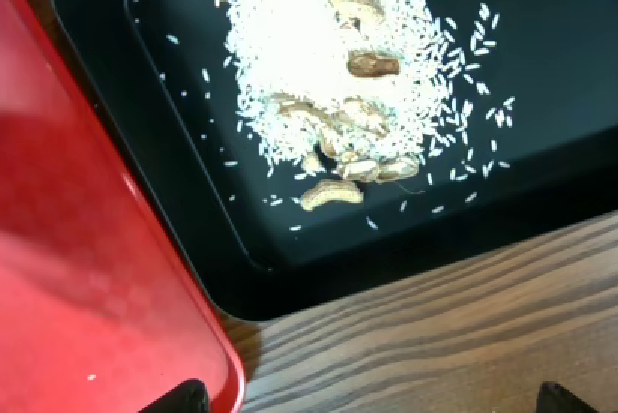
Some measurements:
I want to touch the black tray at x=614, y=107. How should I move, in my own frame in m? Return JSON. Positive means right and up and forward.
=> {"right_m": 0.12, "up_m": 0.03, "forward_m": 0.17}
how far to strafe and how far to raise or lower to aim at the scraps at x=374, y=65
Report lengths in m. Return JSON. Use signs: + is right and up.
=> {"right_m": 0.00, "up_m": 0.04}
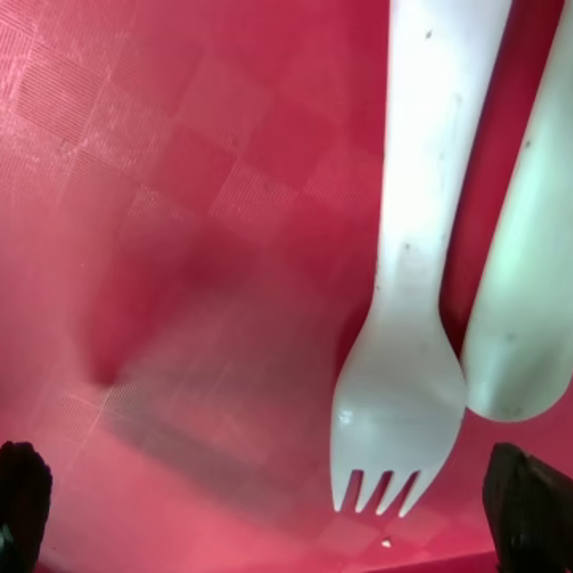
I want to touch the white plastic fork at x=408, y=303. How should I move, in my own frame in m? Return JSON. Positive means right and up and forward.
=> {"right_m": 0.03, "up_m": 0.03, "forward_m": 0.01}
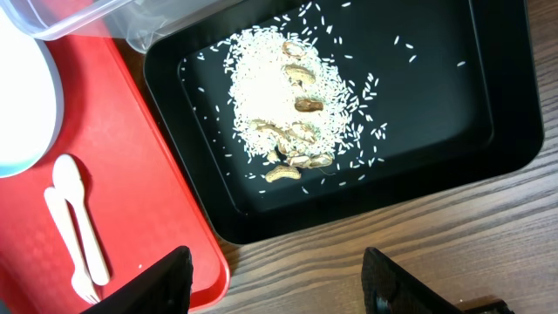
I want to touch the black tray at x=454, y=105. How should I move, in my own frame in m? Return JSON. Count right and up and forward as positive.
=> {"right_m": 0.15, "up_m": 0.01, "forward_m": 0.16}
